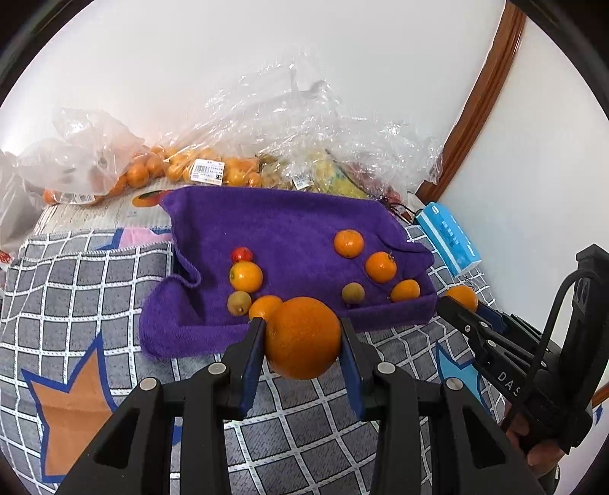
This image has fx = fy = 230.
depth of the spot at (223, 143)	0.327 metres
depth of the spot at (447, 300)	0.160 metres
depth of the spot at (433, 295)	0.288 metres
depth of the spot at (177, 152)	0.312 metres
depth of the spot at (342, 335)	0.101 metres
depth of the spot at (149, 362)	0.160 metres
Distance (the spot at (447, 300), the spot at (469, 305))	0.024 metres
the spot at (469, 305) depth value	0.157 metres
